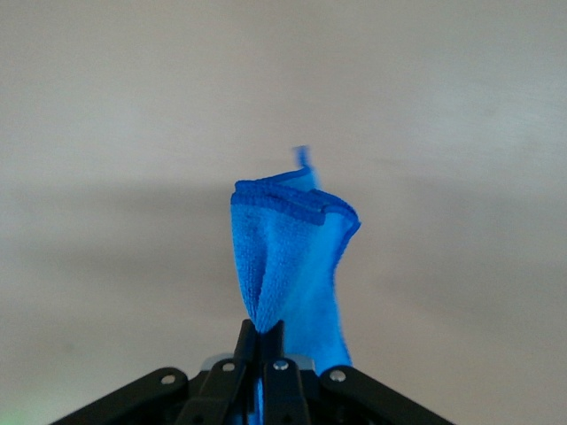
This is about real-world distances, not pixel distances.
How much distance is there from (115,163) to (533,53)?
0.513m

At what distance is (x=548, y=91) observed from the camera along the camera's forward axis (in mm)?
335

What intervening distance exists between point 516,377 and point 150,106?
55.2cm

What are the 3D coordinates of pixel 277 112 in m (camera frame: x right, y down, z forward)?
(-0.009, -0.121, 0.410)

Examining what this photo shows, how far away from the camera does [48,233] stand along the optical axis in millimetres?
530

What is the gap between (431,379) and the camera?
40.7 cm

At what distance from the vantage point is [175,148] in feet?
1.481

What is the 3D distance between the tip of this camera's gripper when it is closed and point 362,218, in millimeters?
265

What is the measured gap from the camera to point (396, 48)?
14.40 inches

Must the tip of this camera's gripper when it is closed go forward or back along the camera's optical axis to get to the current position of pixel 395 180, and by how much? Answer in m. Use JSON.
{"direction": "forward", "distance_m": 0.223}

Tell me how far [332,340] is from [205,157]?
33.1 cm

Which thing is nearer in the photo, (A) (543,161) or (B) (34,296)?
(A) (543,161)

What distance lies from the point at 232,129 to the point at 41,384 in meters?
0.539

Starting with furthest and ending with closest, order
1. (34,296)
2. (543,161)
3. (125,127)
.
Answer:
(34,296) > (125,127) > (543,161)

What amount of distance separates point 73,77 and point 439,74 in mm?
479

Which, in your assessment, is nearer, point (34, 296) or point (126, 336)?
point (126, 336)

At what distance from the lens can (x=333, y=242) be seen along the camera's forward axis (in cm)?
16.1

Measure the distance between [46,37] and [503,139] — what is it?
605mm

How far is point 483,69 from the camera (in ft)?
1.140

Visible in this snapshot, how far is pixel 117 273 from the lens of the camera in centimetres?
50.6

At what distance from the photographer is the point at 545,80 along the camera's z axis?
0.335 meters

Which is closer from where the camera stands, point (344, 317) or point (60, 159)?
point (344, 317)

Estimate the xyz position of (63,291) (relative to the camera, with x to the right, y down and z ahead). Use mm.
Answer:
(-353, 124, 539)

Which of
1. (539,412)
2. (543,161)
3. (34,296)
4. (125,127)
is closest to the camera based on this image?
(543,161)

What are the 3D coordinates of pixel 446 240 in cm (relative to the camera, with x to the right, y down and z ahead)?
(17.9, 3.0, 38.1)

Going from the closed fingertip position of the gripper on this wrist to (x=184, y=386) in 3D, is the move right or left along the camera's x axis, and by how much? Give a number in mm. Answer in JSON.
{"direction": "left", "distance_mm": 22}

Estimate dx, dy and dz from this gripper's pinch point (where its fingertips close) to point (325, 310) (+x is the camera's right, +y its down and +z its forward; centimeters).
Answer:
(3.0, -1.3, 0.1)
